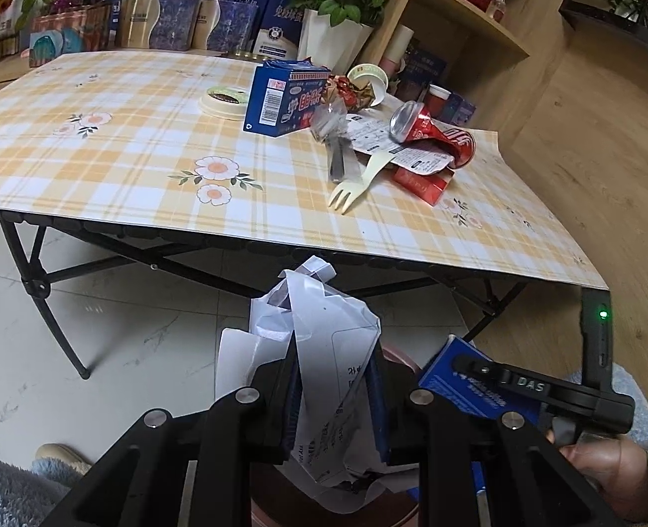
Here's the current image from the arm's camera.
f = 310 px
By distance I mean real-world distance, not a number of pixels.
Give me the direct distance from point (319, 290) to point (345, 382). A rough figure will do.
3 cm
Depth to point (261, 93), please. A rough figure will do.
28 cm
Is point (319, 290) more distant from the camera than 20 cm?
No
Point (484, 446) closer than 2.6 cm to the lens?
No
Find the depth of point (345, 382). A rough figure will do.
10 cm
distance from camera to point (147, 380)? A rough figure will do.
53 cm
